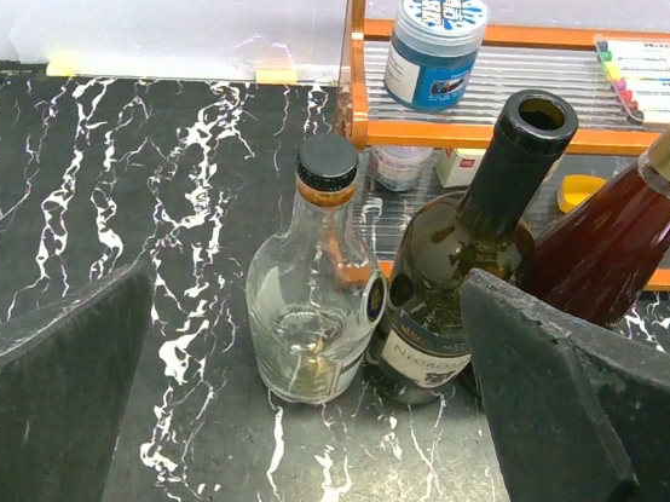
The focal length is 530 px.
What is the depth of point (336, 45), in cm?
63.4
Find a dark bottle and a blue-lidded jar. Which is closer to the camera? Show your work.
Dark bottle: pixel (468, 232), depth ≈ 26.4 cm
Blue-lidded jar: pixel (443, 15), depth ≈ 36.0 cm
Compare the depths: 26.4 < 36.0
Closer to the camera: dark bottle
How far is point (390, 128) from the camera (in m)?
0.382
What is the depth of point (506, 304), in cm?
11.6
